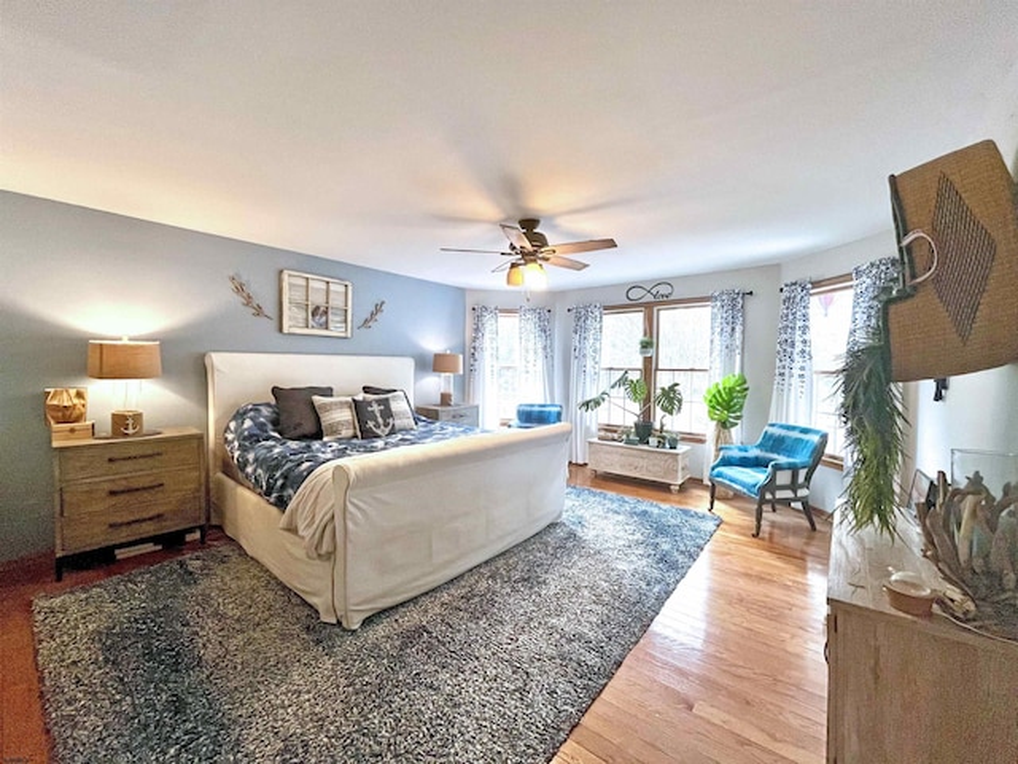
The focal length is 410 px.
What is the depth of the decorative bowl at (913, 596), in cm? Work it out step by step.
Edge pixels: (886, 594), (935, 594)
Real size ≈ 11.7 cm
Size in the image = 935 - 886 = 49 px
Distance = focal length · real size / size in the image = 410 · 11.7 / 49 = 97.9 cm
